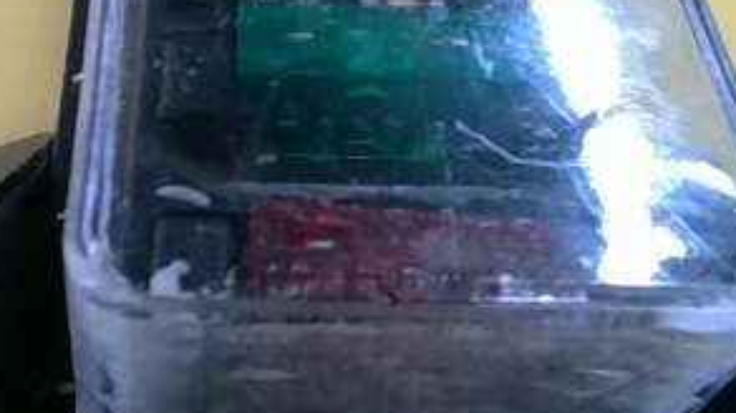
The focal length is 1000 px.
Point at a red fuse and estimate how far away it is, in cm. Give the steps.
Pixel: (313, 250)
Opposite edges: (246, 248), (555, 258)
Size in pixels = sqrt((555 - 246)^2 + (258 - 248)^2) = 309 px
Real size ≈ 1.9 cm
Depth = focal length * real size / size in pixels = 1000 * 1.9 / 309 = 6.1 cm
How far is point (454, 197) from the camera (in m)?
0.065
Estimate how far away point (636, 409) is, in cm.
6.6
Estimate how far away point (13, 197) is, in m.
0.075
